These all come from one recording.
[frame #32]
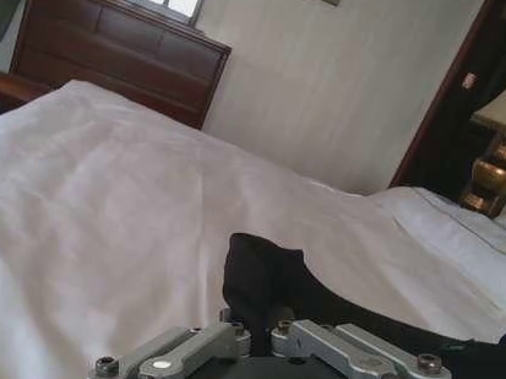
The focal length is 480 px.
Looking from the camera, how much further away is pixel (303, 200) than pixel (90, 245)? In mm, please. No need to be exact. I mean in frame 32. Approx. 594 mm
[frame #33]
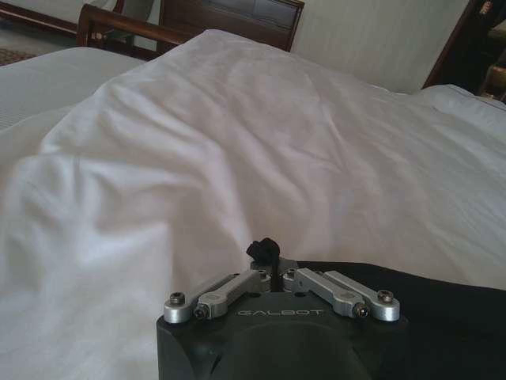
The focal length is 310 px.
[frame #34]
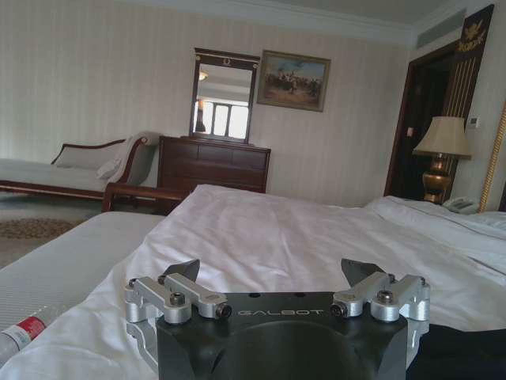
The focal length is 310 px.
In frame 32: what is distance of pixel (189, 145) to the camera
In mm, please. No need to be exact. Approx. 1209 mm
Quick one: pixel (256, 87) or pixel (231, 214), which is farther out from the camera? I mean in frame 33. Pixel (256, 87)
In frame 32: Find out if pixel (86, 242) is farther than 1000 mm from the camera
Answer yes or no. No
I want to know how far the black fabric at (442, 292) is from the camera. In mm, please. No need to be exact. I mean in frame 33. Approx. 254 mm
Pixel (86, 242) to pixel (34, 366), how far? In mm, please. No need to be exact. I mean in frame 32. Approx. 229 mm
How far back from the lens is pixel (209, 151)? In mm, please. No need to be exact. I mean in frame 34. Approx. 3281 mm
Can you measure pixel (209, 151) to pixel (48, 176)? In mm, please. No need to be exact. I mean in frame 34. Approx. 1561 mm
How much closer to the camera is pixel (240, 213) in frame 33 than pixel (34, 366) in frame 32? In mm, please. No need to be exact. 80 mm
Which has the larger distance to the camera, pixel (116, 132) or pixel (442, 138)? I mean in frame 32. Pixel (442, 138)
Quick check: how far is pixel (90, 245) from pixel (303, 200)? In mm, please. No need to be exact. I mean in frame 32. Approx. 672 mm
